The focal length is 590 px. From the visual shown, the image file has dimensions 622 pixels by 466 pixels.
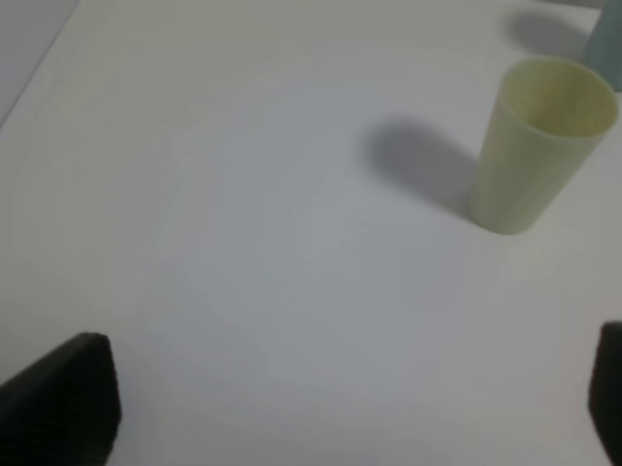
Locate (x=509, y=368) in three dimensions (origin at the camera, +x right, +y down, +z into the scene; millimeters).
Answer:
(107, 74, 330)

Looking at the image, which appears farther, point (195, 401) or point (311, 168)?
point (311, 168)

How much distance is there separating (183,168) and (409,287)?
175 mm

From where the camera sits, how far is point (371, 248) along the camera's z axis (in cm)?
37.6

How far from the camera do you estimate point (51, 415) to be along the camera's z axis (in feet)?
0.297

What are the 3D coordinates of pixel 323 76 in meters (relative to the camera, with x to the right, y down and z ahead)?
(0.005, -0.130, 0.483)

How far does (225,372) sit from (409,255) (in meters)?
0.136

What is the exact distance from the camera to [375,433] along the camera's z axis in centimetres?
30.1

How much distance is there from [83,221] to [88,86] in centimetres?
13.6

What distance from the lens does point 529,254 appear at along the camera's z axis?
382 mm

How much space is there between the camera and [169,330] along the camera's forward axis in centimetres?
32.9

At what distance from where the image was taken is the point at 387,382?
31.9 centimetres

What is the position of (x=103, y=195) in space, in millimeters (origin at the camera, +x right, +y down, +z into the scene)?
(-139, -26, 387)

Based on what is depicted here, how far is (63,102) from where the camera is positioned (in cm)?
44.0

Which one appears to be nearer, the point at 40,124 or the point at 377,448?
the point at 377,448

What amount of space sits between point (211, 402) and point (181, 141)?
0.199 m

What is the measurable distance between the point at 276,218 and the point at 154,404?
0.458 feet

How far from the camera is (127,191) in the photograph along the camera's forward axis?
1.281 ft

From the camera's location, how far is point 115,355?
12.47 inches

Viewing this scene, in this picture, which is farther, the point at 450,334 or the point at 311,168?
the point at 311,168

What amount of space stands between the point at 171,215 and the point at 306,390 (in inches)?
5.77
